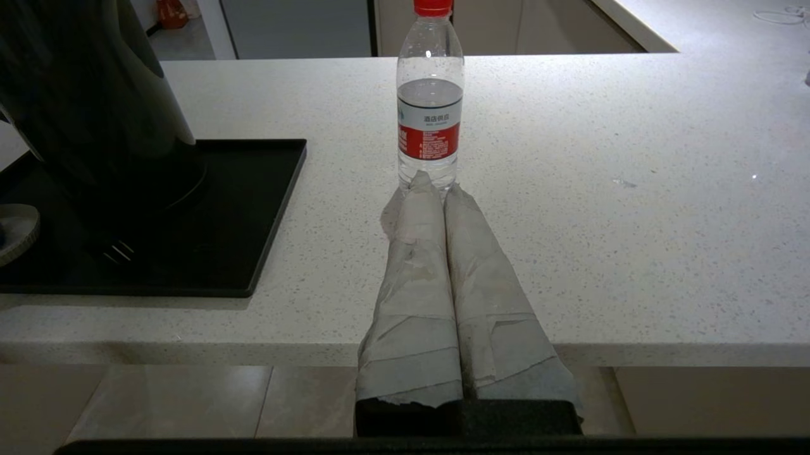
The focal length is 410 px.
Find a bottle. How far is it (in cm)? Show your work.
Pixel: (431, 57)
Edges: (397, 95), (462, 95)
Size in the image = 462 - 397 = 65 px
Physical size: about 5.8 cm
Distance from the camera = focal length * physical size / size in the image = 410 * 5.8 / 65 = 36.6 cm
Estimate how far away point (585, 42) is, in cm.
123.3
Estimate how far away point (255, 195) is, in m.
0.45
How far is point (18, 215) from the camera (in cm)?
41.6
